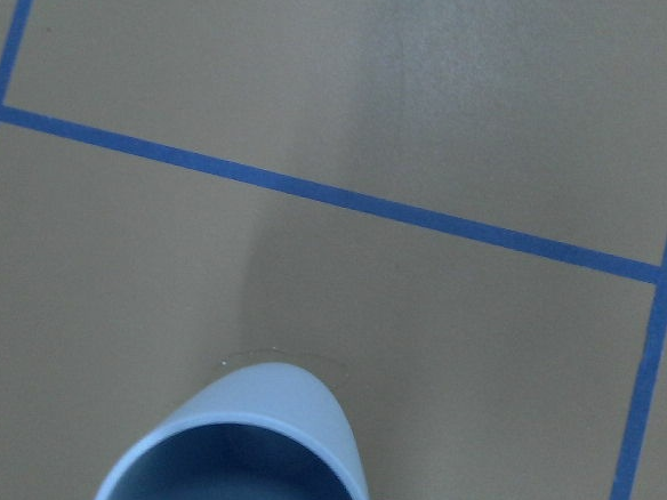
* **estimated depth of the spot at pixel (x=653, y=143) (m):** 0.292
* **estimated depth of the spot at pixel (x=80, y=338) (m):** 0.307
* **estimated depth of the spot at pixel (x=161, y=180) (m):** 0.309
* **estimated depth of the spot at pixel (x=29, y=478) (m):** 0.305
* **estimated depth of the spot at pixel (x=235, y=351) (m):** 0.301
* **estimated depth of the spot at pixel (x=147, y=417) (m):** 0.303
